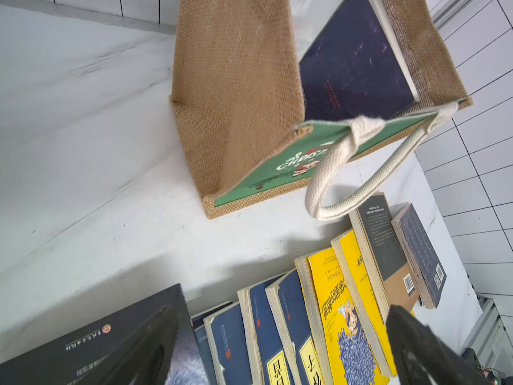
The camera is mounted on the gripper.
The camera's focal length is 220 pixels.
If the navy book near (224, 322) and the yellow book near (355, 369) swapped places, which way would the yellow book near (355, 369) have to move across the image, right or left?
Left.
A guess about which side of the yellow book near (355, 369) the navy book near (224, 322) is on turned out correct. Which side was guessed, left or right?
Left.
